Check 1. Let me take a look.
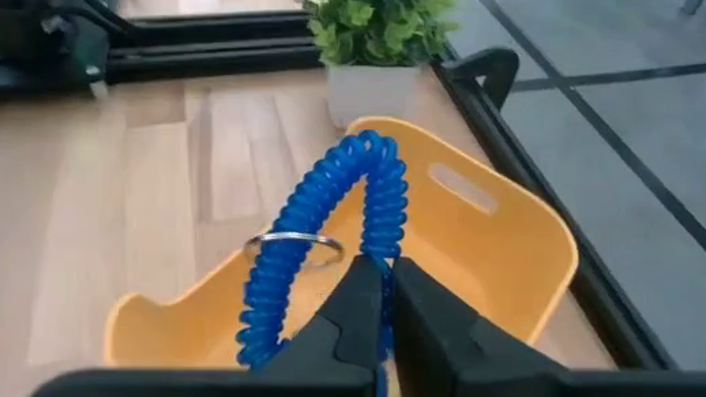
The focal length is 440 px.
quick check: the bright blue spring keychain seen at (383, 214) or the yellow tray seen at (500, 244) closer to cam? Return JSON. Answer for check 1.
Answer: {"value": "bright blue spring keychain"}
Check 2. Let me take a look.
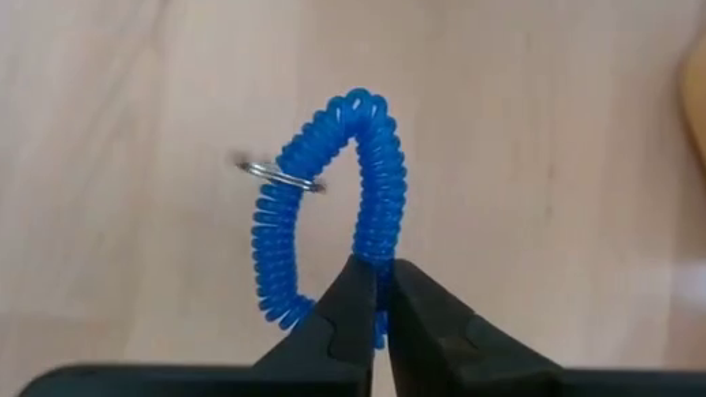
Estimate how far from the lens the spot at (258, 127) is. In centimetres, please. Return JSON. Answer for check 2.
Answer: {"value_cm": 16.1}
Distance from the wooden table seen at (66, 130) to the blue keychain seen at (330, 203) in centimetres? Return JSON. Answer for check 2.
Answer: {"value_cm": 9.4}
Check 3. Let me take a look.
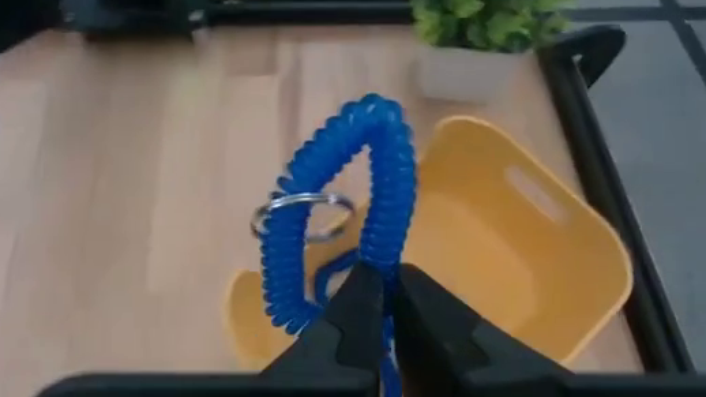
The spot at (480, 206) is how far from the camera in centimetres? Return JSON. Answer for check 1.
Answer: {"value_cm": 26.7}
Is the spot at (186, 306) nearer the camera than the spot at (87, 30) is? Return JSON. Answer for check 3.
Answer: {"value": true}
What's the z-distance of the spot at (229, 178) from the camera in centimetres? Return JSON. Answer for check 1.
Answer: {"value_cm": 33.0}
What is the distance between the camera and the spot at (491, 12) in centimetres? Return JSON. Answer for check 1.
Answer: {"value_cm": 226.1}
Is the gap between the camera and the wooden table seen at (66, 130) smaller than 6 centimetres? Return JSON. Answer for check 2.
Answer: {"value": false}
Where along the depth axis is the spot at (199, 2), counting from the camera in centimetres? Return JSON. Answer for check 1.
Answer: {"value_cm": 48.5}
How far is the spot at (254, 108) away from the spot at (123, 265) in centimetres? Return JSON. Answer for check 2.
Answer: {"value_cm": 7.1}
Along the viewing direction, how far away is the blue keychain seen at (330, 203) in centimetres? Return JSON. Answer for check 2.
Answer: {"value_cm": 17.0}
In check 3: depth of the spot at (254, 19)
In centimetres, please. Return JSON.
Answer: {"value_cm": 39.3}
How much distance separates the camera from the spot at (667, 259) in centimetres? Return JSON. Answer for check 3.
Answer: {"value_cm": 120.7}
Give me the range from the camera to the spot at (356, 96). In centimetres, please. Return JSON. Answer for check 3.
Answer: {"value_cm": 37.6}
